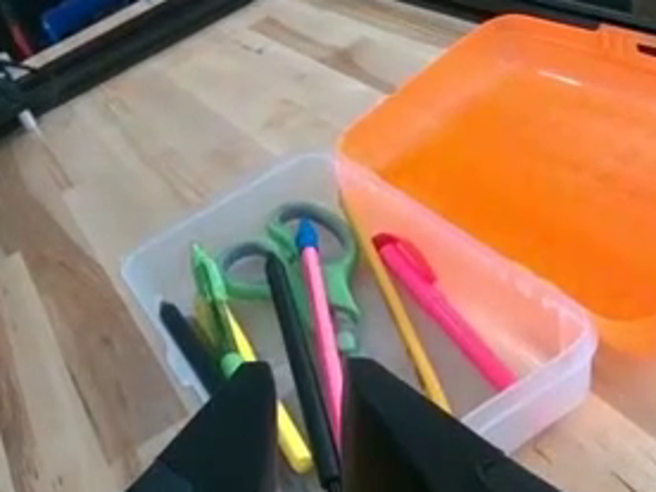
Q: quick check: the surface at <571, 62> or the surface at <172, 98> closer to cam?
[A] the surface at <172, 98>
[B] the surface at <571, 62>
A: B
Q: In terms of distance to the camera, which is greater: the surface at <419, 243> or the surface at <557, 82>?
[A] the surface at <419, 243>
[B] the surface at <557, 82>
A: B
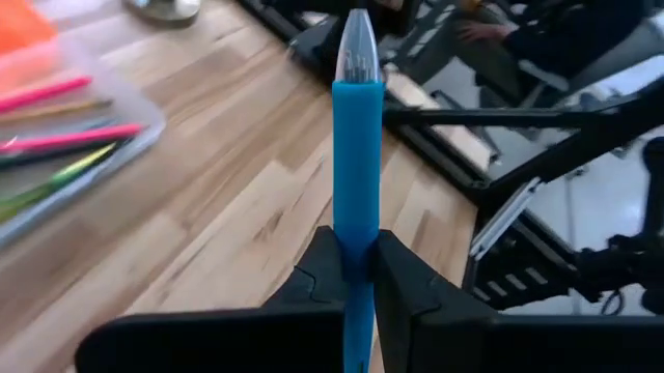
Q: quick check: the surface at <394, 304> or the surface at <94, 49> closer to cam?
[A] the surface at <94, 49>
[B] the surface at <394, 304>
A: B
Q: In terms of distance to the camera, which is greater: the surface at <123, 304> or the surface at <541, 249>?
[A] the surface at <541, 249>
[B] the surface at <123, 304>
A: A
